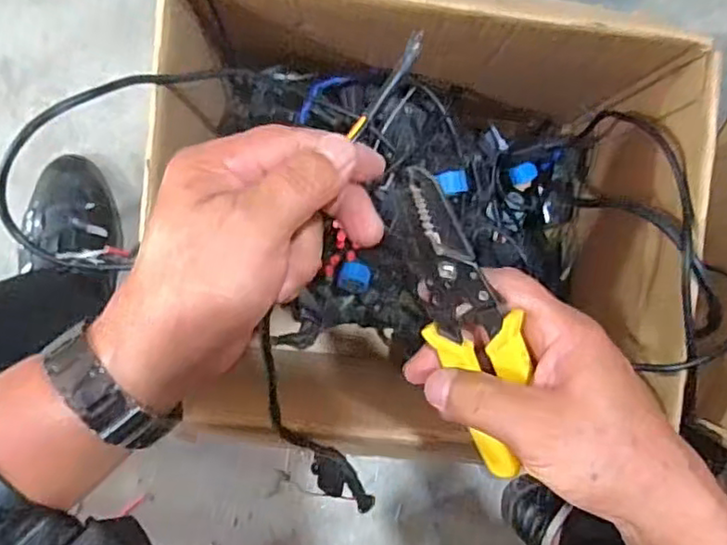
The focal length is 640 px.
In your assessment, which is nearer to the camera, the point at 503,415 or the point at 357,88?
the point at 503,415

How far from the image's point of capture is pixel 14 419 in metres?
0.240

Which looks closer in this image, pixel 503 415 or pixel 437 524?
pixel 503 415

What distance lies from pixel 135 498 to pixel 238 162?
23.79 inches

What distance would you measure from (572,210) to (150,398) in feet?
1.846

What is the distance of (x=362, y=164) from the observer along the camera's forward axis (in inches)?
11.52

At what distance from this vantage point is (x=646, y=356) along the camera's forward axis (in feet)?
1.659

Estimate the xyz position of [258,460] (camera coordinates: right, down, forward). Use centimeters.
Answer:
(-11.9, 21.8, 74.4)

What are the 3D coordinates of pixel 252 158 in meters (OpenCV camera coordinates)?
(-0.045, -0.047, 0.270)

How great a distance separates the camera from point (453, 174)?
1.899ft

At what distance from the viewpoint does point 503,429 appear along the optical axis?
27.3 centimetres

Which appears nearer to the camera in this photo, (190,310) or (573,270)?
(190,310)

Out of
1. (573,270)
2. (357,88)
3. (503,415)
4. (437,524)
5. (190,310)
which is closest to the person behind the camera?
(190,310)

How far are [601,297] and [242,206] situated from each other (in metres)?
0.466

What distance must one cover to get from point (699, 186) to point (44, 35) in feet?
2.251

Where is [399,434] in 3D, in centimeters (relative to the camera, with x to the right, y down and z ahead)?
(2.7, 11.8, 46.1)

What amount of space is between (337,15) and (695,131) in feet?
0.926

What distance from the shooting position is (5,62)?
73.0 cm

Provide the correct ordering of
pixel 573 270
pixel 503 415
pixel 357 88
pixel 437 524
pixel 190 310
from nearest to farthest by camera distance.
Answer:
pixel 190 310 → pixel 503 415 → pixel 357 88 → pixel 573 270 → pixel 437 524

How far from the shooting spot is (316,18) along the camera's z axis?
47.0 cm

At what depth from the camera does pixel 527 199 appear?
0.701 metres

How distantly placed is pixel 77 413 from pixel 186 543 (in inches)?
23.00

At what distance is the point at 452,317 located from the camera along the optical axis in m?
0.311
